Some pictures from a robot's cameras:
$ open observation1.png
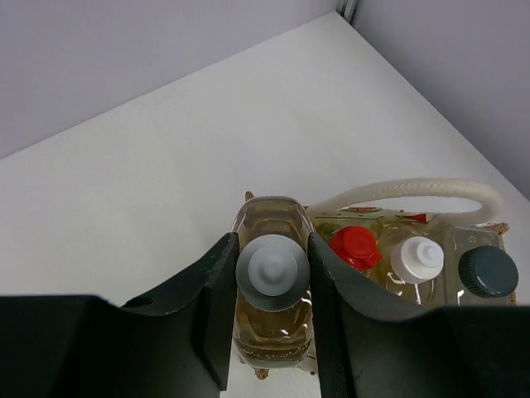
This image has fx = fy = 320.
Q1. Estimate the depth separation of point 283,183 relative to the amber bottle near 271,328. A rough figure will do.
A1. Just about 0.27 meters.

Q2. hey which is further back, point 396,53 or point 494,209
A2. Point 396,53 is further.

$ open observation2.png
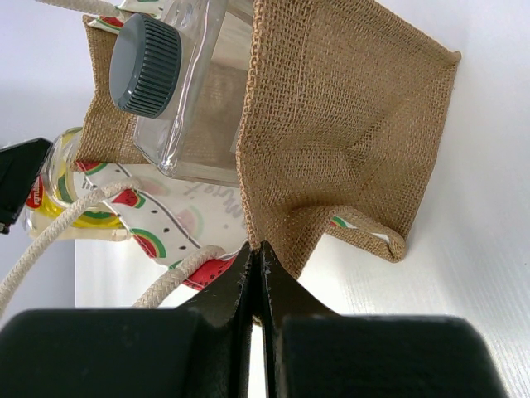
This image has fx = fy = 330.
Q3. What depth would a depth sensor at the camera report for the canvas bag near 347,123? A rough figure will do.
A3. The canvas bag near 347,123 sits about 0.17 meters away.

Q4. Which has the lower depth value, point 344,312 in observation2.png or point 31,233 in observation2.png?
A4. Closer: point 344,312 in observation2.png

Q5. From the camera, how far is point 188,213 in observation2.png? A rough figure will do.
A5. Maybe 0.21 meters.

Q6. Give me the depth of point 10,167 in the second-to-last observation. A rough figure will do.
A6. Maybe 0.43 meters.

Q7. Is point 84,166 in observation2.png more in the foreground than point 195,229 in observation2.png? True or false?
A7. False

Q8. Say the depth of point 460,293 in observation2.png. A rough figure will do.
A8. Looks like 0.19 meters.

